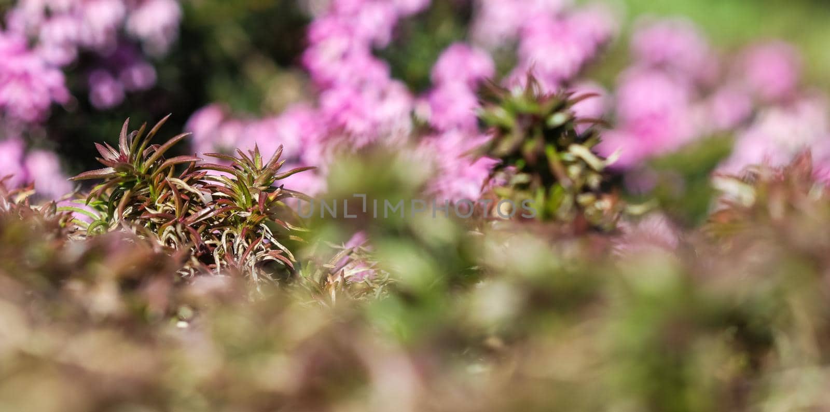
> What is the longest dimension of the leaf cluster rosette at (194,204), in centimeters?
5.5 centimetres
